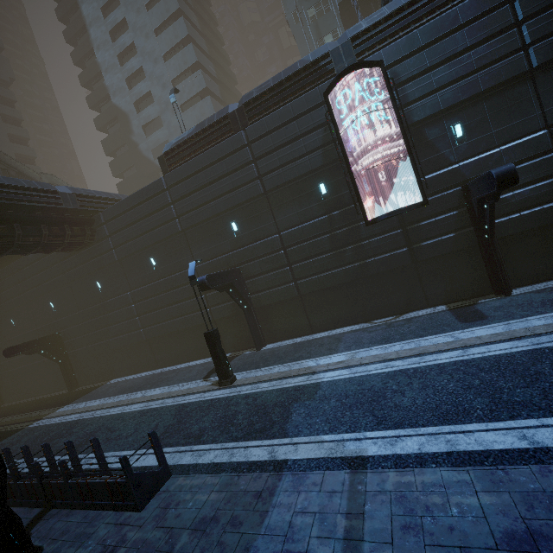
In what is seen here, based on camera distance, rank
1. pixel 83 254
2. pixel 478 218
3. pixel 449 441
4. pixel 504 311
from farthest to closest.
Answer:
1. pixel 83 254
2. pixel 478 218
3. pixel 504 311
4. pixel 449 441

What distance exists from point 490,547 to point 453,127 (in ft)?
45.6

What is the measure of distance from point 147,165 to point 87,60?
54.4ft

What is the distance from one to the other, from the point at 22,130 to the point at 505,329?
6133 centimetres

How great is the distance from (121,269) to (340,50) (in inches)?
739

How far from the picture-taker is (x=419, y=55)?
11883mm

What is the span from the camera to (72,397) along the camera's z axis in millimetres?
20109

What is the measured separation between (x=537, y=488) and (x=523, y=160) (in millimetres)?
12379

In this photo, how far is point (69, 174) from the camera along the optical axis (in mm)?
67312

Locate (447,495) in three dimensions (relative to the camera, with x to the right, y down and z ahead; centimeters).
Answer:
(263, 338, 427)

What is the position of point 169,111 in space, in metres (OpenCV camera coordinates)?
(-12.62, -19.46, 32.69)

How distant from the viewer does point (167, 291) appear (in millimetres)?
18750

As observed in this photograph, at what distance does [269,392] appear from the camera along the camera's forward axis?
998 centimetres

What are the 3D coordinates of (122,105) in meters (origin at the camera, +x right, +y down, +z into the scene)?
(-19.38, -21.45, 34.75)

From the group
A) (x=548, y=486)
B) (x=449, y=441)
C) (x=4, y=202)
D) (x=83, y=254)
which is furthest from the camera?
(x=83, y=254)

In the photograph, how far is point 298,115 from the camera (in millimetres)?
13992

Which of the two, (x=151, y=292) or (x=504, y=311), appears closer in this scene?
(x=504, y=311)

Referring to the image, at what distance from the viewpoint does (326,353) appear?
11883 millimetres

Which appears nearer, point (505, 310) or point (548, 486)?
point (548, 486)

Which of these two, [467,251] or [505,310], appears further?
[467,251]

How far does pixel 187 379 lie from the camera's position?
587 inches

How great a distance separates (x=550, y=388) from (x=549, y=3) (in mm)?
14017

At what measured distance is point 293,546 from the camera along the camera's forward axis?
428 centimetres
